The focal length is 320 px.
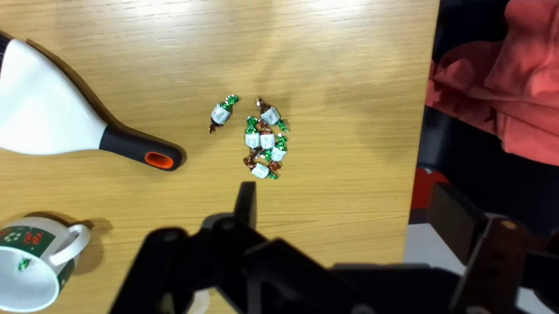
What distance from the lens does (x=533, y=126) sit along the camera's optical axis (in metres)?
0.543

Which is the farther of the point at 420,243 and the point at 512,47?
the point at 420,243

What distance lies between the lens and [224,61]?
40.7 cm

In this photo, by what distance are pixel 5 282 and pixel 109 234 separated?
0.492 feet

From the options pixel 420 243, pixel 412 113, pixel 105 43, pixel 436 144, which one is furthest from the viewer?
pixel 420 243

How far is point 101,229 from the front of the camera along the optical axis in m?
0.512

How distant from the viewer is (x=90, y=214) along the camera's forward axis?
1.631 ft

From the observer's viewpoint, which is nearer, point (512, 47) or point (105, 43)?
point (105, 43)

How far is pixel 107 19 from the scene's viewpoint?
0.378m

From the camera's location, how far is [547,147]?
53.2 centimetres

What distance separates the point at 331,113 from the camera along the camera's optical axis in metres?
0.447

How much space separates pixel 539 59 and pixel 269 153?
0.450 metres

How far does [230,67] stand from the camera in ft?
1.349

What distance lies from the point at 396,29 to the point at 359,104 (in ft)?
0.340

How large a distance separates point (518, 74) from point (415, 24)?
262 millimetres

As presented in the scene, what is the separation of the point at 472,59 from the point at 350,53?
1.264ft

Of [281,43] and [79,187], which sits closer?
[281,43]

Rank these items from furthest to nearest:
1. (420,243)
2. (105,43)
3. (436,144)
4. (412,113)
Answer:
(420,243) → (436,144) → (412,113) → (105,43)

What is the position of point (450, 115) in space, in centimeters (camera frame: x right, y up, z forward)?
(39.9, 10.3, 76.1)

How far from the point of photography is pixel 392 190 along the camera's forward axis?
1.678 ft

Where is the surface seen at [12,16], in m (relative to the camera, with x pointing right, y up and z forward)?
(-0.311, 0.165, 0.371)

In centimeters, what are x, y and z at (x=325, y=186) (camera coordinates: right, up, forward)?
(6.7, -4.3, 50.0)

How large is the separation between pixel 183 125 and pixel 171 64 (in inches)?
3.20
